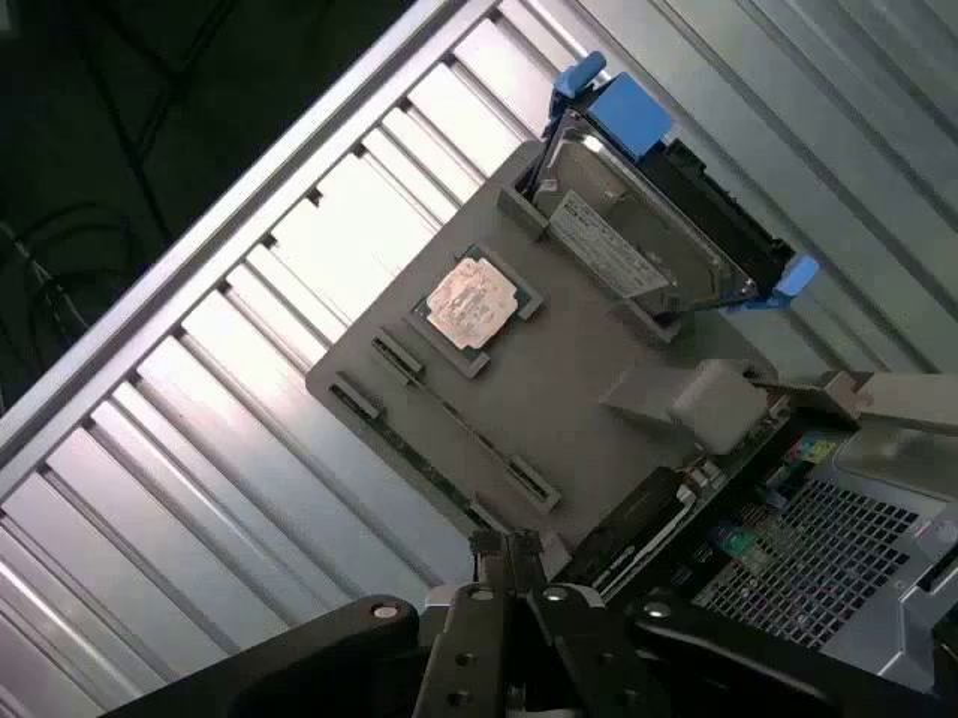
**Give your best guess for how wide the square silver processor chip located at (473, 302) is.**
~5.1 centimetres

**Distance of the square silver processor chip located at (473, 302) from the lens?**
~35.4 centimetres

